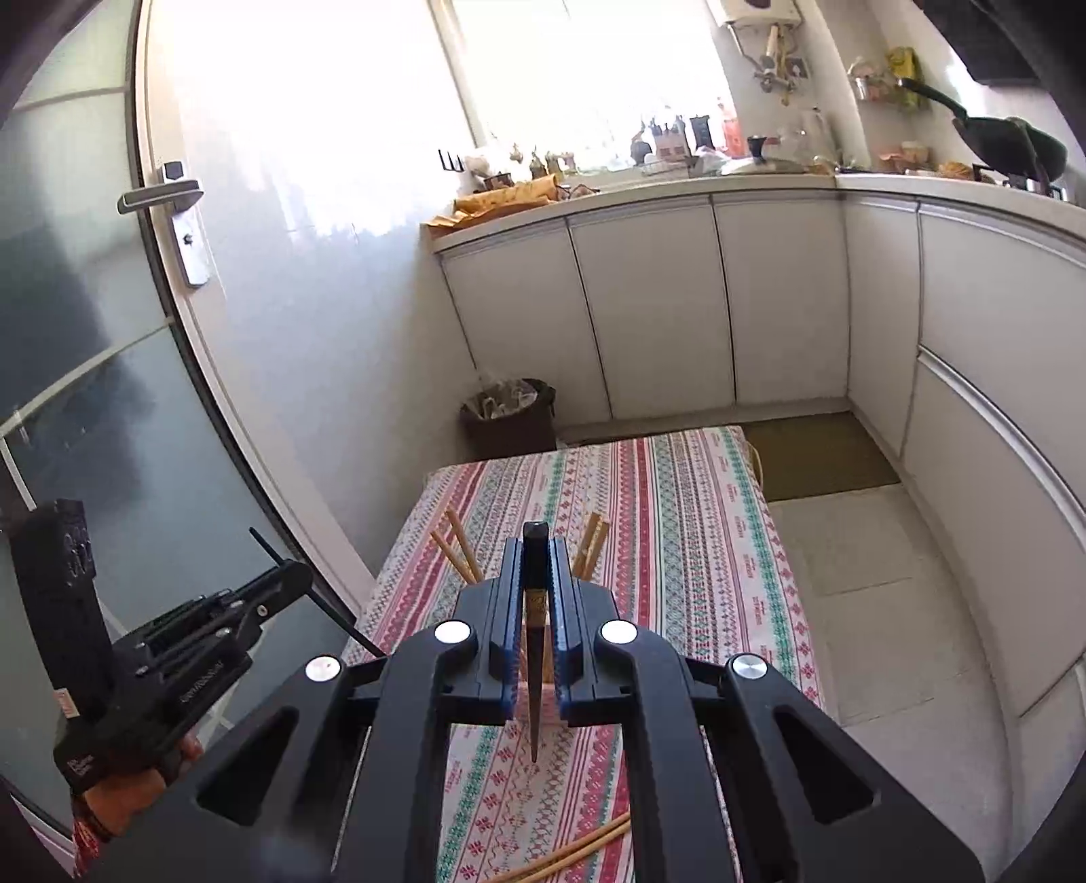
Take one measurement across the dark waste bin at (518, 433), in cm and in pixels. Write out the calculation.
Actual span ≈ 25.4 cm
Opposite edges: (463, 425), (553, 412)
Apparent span = √((553 − 463)² + (425 − 412)²) = 91 px
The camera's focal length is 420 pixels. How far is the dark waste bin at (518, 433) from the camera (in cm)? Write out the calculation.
Distance = focal length × actual span ÷ apparent span = 420 × 25.4 ÷ 91 = 117.2 cm
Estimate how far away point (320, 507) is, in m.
0.54
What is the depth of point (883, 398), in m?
0.83
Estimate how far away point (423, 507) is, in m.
0.76
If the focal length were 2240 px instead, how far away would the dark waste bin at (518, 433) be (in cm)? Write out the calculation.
Distance = focal length × actual span ÷ apparent span = 2240 × 25.4 ÷ 91 = 625.2 cm
